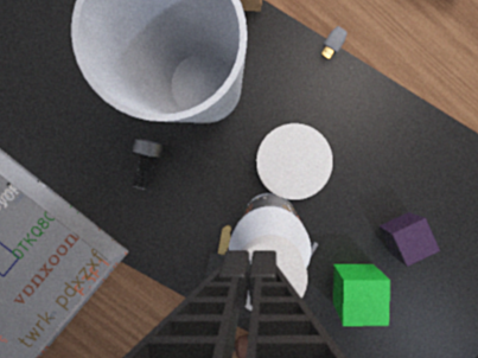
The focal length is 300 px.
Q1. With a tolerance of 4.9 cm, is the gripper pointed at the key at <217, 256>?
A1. No.

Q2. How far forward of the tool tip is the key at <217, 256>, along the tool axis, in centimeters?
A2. Roughly 11.2 cm.

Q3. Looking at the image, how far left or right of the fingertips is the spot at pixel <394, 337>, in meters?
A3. Right 0.108 m.

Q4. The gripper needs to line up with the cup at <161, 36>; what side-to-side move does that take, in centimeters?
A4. Left 6.6 cm.

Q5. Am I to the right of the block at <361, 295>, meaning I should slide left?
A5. No.

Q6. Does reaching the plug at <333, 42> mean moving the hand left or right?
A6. Right.

